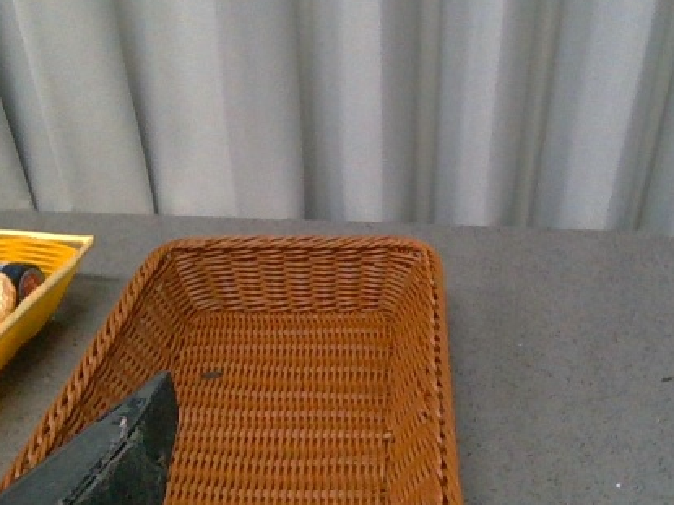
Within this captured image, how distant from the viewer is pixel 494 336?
21.27 inches

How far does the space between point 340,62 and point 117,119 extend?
0.791ft

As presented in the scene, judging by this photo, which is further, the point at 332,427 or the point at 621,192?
the point at 621,192

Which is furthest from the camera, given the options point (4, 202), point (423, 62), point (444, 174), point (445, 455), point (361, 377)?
point (4, 202)

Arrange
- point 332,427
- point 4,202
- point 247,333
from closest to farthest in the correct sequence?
point 332,427 → point 247,333 → point 4,202

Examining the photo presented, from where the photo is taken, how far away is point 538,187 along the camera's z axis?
0.71m

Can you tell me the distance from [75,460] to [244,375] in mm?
422

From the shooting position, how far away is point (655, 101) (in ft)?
2.08

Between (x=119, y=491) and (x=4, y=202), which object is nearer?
(x=119, y=491)

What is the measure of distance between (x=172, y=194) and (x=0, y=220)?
19.7cm

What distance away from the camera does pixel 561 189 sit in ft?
2.30

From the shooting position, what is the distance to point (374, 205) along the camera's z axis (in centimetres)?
72.4

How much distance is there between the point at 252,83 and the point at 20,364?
33.1cm

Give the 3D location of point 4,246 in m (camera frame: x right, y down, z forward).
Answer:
(-0.299, -0.006, 0.601)

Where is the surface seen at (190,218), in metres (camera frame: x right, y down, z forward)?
(-0.165, -0.039, 0.749)

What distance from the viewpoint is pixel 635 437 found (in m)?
0.44

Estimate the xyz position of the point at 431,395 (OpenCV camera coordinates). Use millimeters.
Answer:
(59, 89, 399)

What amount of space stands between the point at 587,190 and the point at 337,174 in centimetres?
27.4

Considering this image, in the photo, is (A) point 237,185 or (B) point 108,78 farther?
(A) point 237,185

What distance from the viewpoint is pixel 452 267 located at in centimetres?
64.3

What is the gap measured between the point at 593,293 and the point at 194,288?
36.4 cm

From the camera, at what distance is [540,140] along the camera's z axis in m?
0.69

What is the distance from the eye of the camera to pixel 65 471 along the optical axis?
76mm
